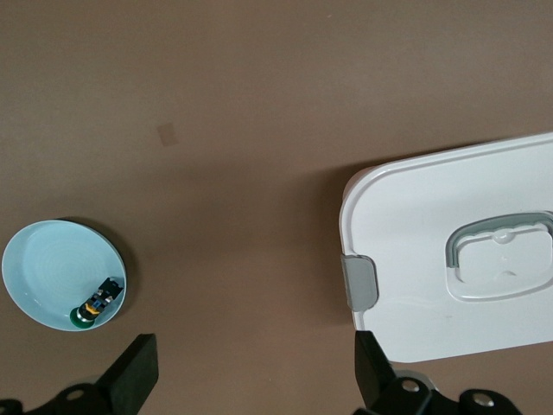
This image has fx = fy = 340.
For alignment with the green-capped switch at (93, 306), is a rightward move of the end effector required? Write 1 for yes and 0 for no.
0
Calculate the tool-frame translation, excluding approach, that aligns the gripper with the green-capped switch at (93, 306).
0.266 m to the left, then 0.108 m down
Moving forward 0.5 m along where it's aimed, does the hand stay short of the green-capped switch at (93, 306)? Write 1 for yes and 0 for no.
0
